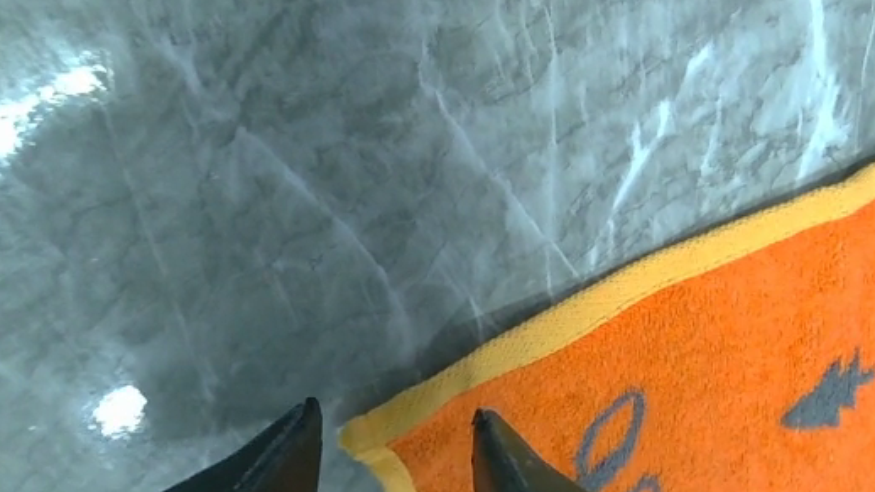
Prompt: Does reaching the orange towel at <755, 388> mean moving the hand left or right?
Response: right

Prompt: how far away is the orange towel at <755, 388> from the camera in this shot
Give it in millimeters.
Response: 199 mm

